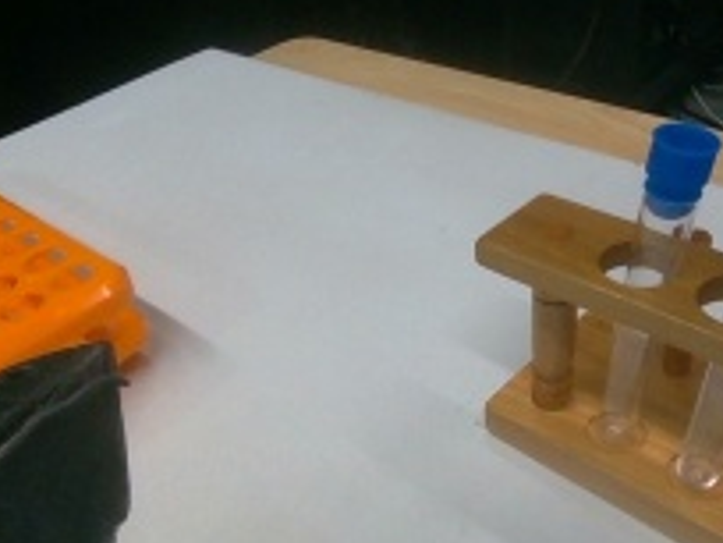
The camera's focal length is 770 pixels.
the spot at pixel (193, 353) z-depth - 13.6 inches
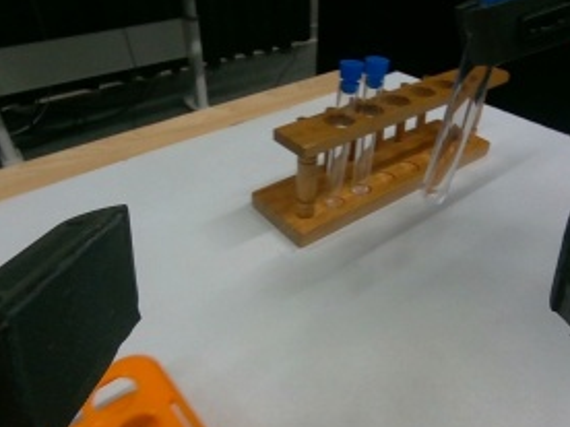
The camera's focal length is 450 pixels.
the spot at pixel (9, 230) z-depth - 14.1 inches
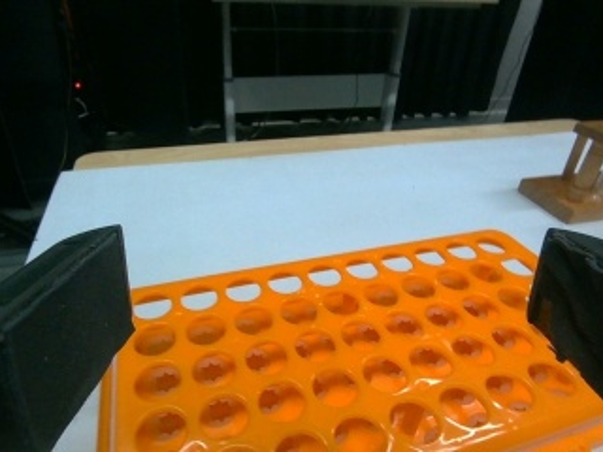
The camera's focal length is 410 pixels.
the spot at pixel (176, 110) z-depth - 65.8 inches
